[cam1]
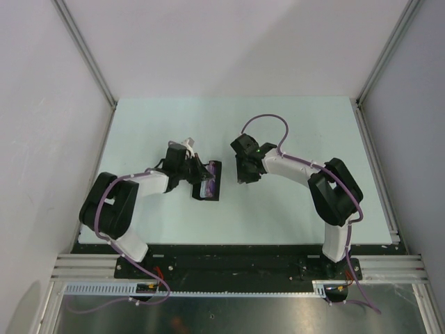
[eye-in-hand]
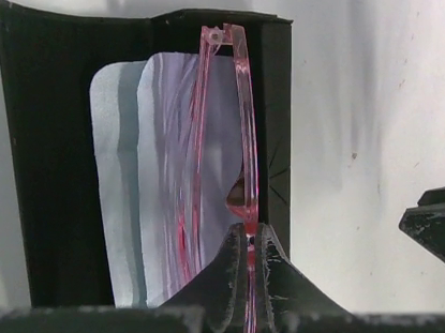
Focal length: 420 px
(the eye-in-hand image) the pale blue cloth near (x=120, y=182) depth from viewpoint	137 millimeters
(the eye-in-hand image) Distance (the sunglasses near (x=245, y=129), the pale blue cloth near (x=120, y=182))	43 millimeters
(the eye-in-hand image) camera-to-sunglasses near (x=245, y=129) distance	136 millimeters
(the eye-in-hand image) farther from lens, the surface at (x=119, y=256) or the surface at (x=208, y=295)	the surface at (x=119, y=256)
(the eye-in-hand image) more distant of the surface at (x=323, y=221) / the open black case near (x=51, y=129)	the surface at (x=323, y=221)
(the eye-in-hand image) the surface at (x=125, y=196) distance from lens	139 millimeters
